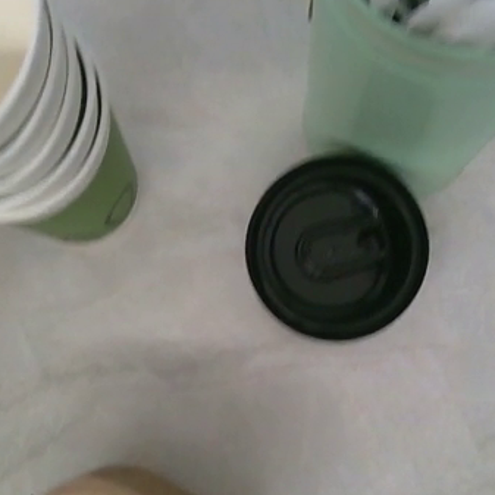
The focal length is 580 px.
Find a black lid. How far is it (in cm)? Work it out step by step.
Pixel: (338, 232)
Opposite edges: (262, 299), (413, 198)
Size in pixels = √((413 - 262)² + (299 - 198)²) = 182 px
Physical size ≈ 8.8 cm
Depth = focal length × physical size / size in pixels = 580 × 8.8 / 182 = 28.0 cm
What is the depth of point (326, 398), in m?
0.329
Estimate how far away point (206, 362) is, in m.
0.332
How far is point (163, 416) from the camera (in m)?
0.330
